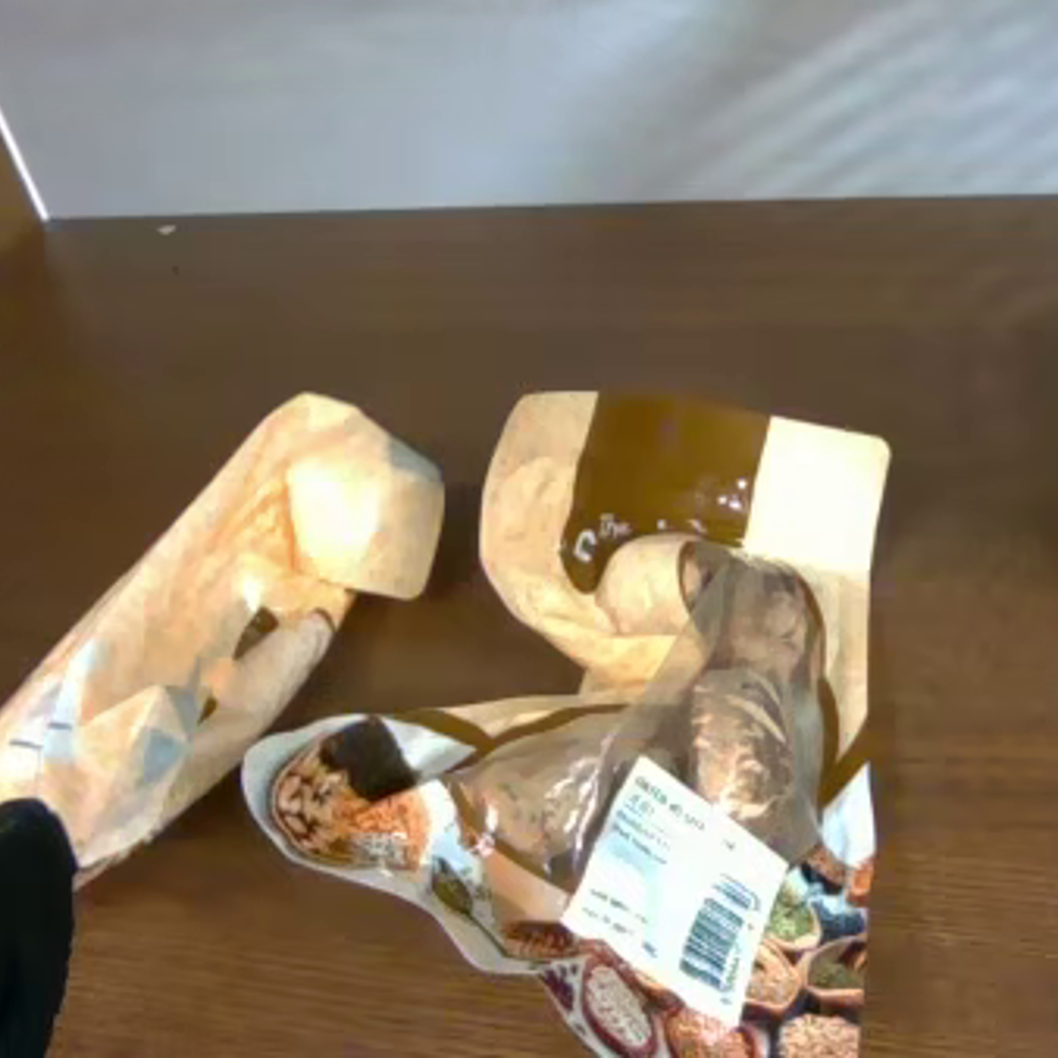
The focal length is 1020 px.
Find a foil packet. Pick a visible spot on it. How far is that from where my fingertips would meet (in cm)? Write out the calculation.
Where the fingertips would meet: pixel (637, 856), depth: about 9.5 cm
Foil packet: pixel (139, 734), depth: about 24.2 cm
Forward = object depth - fingertip depth = 24.2 - 9.5 = 14.7 cm
Right of the fingertips: about -12.1 cm
Down from the fingertips: about 2.3 cm
Total distance = sqrt(forward^2 + right^2 + down^2) = sqrt(14.7^2 + (-12.1)^2 + 2.3^2) = 19.2 cm
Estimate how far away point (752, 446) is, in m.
0.326
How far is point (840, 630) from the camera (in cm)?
31.2
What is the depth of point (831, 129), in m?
0.575
